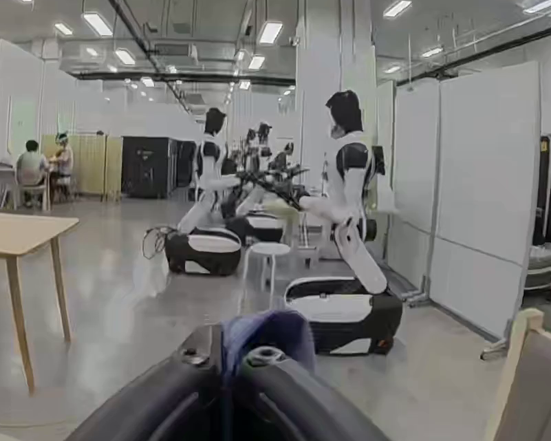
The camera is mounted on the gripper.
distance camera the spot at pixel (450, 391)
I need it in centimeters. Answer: 186.2 centimeters.
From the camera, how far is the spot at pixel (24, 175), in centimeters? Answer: 545.3 centimeters.
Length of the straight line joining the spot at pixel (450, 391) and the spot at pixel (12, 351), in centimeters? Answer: 243.0 centimeters.
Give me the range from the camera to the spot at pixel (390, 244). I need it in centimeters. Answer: 377.3 centimeters.
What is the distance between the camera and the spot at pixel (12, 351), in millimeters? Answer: 1852 millimeters.
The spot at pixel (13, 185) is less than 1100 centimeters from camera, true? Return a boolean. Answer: True
